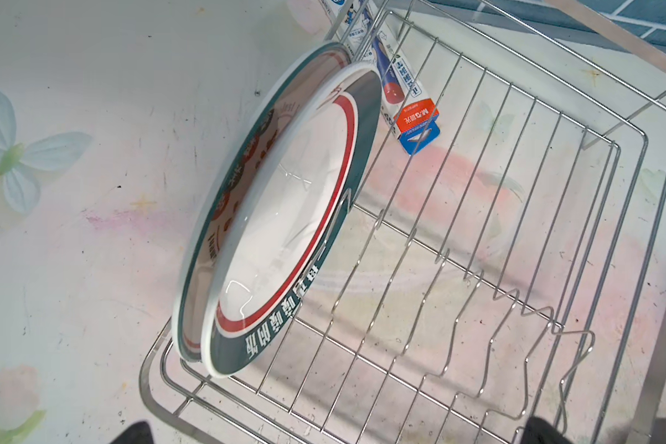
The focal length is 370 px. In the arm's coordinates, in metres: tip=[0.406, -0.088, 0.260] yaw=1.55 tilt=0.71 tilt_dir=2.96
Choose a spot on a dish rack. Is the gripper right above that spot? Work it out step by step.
Dish rack: at (494, 304)
Spot straight below the gripper: (290, 351)
Error right in the picture ≈ 0.197 m
Error up in the picture ≈ 0.038 m
Picture right, in the arm's axes = (cos(yaw), sin(yaw)) = (cos(1.55), sin(1.55)) = (0.021, 1.000)
Picture up, in the arm's axes = (-sin(yaw), cos(yaw)) = (-1.000, 0.021)
Move = error right * picture right + error up * picture up = 0.197 * (0.021, 1.000) + 0.038 * (-1.000, 0.021) = (-0.034, 0.198) m
New position = tip + move = (0.406, -0.088) + (-0.034, 0.198) = (0.372, 0.110) m
Distance to move = sqrt((-0.034)^2 + 0.198^2) = 0.201 m
Lined up (within 0.02 m)? 0.201 >= 0.02, so no
